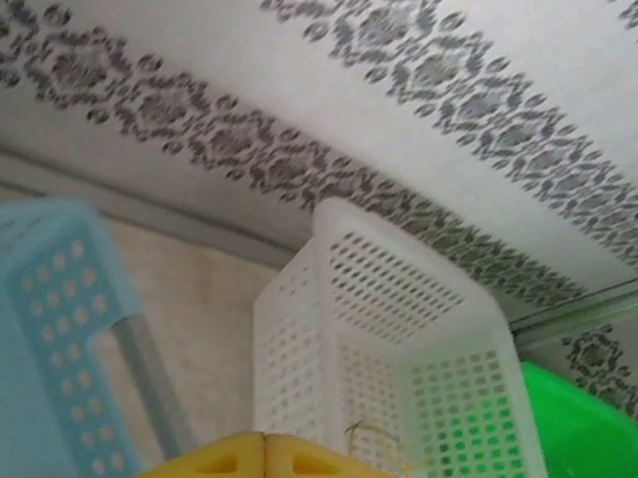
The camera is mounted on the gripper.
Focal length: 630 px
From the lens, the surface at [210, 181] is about 18.6 inches away.
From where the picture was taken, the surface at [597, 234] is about 27.7 inches away.
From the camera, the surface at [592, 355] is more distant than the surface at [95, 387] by 22.8 inches.
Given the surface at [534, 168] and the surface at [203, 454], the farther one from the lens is the surface at [534, 168].
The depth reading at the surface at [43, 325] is 12.5 inches.
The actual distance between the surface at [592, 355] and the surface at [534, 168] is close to 17.3 inches.
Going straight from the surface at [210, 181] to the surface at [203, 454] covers 15.9 inches.
